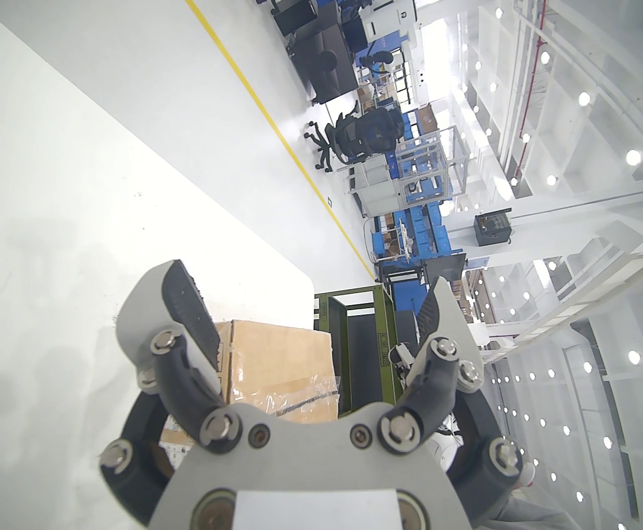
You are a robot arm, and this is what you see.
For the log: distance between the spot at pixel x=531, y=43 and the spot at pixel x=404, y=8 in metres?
2.74

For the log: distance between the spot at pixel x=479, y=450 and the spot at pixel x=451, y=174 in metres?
5.51

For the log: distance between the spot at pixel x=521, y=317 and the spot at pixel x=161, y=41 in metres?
7.16

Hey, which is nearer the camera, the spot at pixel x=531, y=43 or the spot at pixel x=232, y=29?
spot at pixel x=232, y=29

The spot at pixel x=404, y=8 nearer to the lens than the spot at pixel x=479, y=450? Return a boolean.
false

